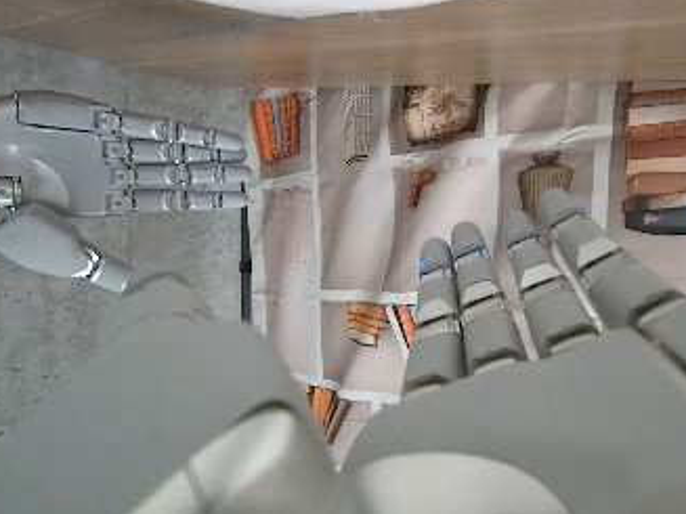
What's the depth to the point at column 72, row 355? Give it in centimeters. 97.6 cm.
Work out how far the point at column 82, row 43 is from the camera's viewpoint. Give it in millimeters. 766 mm.
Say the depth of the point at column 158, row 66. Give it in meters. 0.875 m.
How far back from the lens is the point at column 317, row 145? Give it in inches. 35.0 in.
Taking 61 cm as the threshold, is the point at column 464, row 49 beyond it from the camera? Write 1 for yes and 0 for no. 0
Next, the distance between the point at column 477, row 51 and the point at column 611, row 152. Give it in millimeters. 192 mm.
